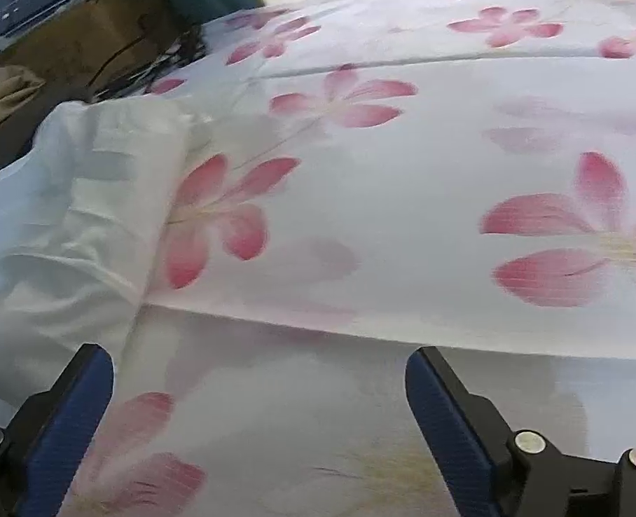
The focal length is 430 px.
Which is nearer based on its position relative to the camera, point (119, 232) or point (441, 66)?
point (119, 232)

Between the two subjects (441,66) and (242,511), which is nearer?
(242,511)

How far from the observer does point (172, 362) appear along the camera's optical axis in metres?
0.18

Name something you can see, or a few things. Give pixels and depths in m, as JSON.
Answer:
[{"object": "bed", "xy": [579, 69], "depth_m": 0.237}]

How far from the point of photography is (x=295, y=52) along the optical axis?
1.259 ft

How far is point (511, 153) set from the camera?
206mm

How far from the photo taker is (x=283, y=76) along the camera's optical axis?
1.148ft

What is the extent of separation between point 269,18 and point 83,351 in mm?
519

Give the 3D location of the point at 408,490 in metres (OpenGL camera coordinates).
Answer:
(0.029, -0.071, -0.118)

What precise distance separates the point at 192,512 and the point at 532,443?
0.11 meters

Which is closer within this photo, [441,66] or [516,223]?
[516,223]

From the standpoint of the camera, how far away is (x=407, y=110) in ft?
0.85

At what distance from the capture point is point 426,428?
0.10m

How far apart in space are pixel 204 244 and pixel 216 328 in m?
0.06

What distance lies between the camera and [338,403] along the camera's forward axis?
5.72 inches

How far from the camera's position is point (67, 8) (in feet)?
1.31

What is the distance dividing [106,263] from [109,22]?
0.42 metres

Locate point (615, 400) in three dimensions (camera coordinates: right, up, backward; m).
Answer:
(0.098, -0.046, -0.111)
